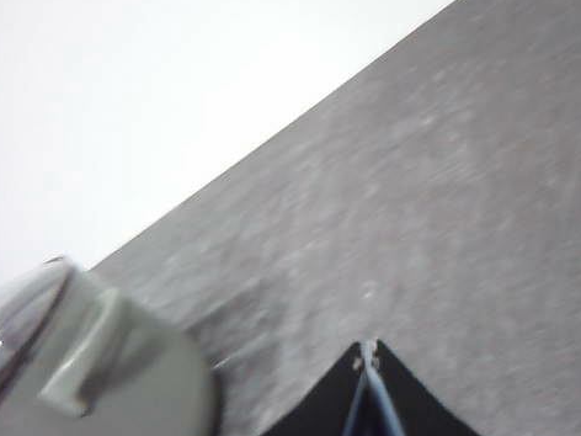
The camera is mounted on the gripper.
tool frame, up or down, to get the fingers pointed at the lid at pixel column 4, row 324 Shift down.
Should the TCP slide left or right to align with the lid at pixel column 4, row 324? Hmm, left.
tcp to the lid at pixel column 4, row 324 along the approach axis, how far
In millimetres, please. The lid at pixel column 4, row 324 is 266mm ahead.
